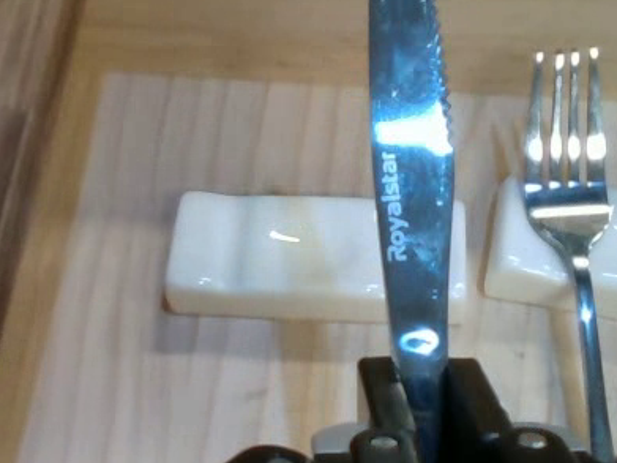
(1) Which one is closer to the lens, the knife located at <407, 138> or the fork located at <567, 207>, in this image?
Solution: The knife.
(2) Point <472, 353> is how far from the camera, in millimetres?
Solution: The depth is 337 millimeters.
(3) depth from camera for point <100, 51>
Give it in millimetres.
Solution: It's about 384 millimeters away.
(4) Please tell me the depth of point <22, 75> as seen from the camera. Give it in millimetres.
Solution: It's 264 millimeters away.
